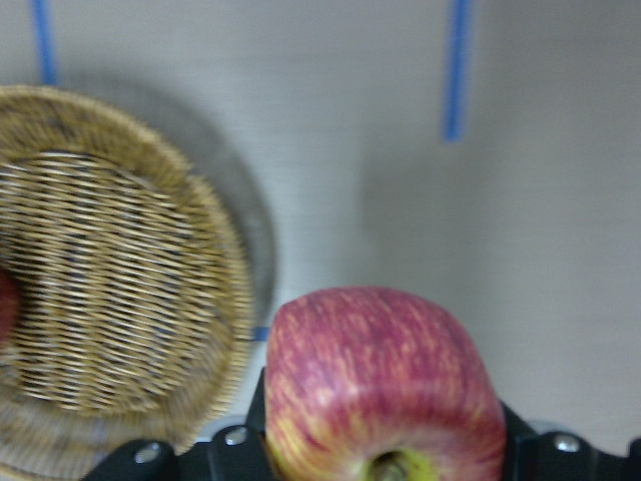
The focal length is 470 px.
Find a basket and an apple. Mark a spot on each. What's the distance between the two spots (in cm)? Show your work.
Basket: pixel (125, 350), depth ≈ 32.9 cm
Apple: pixel (379, 391), depth ≈ 10.7 cm
Offset in the image plane ≈ 16.1 cm
Depth offset = 32.9 - 10.7 = 22.2 cm
Straight-line distance = sqrt(offset in the image plane^2 + depth offset^2) = sqrt(16.1^2 + 22.2^2) = 27.4 cm
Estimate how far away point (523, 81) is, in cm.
26.4
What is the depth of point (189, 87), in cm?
28.1
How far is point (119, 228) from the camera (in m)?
0.305
